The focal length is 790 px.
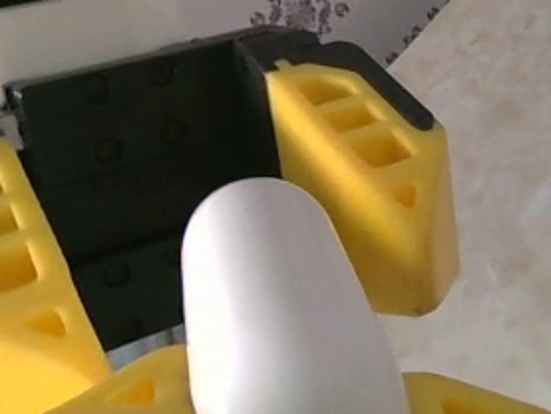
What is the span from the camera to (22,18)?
0.170 m

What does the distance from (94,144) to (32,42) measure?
0.027 m

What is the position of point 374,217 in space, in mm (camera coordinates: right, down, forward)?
(18, 2, 139)

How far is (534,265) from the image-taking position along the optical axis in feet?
1.543

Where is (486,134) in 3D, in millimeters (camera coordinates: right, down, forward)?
(152, -52, 558)

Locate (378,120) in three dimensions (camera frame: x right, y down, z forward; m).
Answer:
(0.021, -0.018, 0.158)

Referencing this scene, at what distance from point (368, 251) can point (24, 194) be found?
0.205 feet

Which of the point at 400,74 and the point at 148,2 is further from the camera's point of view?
the point at 400,74

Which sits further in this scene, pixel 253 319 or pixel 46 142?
pixel 46 142

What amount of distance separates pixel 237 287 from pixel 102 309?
0.105 meters

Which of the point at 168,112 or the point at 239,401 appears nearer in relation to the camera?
the point at 239,401

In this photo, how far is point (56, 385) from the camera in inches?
4.46

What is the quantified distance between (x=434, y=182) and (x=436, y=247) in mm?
15

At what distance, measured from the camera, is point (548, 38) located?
56.0cm

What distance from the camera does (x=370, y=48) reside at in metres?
0.757

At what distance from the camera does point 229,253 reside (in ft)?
0.286

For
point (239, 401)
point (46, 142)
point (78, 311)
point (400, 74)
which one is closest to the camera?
point (239, 401)

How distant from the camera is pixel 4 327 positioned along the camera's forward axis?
11.8 centimetres

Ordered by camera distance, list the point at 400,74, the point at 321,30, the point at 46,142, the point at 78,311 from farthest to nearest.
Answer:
1. the point at 321,30
2. the point at 400,74
3. the point at 46,142
4. the point at 78,311

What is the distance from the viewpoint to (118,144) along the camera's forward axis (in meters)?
0.179

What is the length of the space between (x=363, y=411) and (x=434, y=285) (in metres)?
0.062

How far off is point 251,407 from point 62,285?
6.3 centimetres

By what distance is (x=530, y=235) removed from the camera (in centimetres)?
48.4
